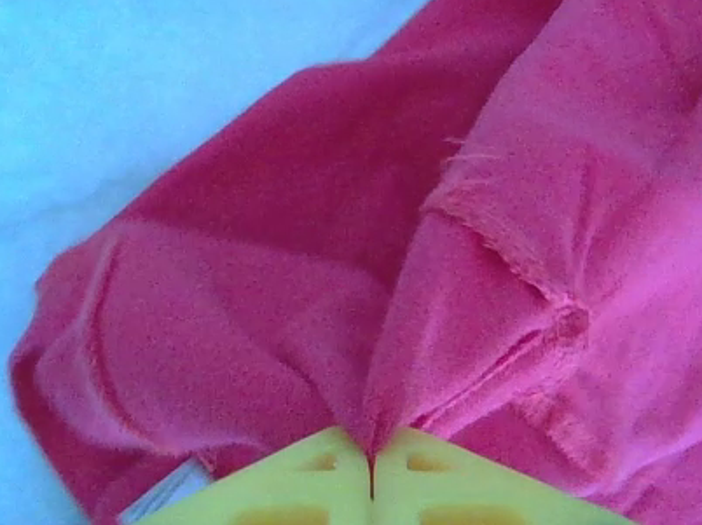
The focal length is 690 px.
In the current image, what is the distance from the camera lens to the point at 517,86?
0.694 feet

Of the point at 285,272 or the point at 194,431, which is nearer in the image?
the point at 194,431

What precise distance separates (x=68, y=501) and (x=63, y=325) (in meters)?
0.071

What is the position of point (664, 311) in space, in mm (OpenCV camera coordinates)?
(99, 15, 215)

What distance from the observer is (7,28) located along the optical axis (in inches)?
8.58

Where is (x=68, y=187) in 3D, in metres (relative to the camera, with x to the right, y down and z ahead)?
(-0.094, -0.025, 0.229)

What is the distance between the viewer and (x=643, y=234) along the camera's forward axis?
0.636ft

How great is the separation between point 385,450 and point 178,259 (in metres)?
0.141

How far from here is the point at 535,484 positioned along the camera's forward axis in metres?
0.074

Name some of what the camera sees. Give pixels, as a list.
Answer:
- small white tag (161,492)

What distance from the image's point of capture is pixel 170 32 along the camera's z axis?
9.08 inches

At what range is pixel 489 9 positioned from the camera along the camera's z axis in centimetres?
25.2

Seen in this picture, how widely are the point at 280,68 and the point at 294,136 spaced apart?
27 mm

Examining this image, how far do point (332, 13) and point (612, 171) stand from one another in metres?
0.116

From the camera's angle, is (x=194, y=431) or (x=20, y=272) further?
(x=20, y=272)

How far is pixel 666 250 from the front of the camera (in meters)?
0.200

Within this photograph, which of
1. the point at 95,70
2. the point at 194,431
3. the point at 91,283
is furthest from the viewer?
the point at 95,70

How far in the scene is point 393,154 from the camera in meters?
0.242
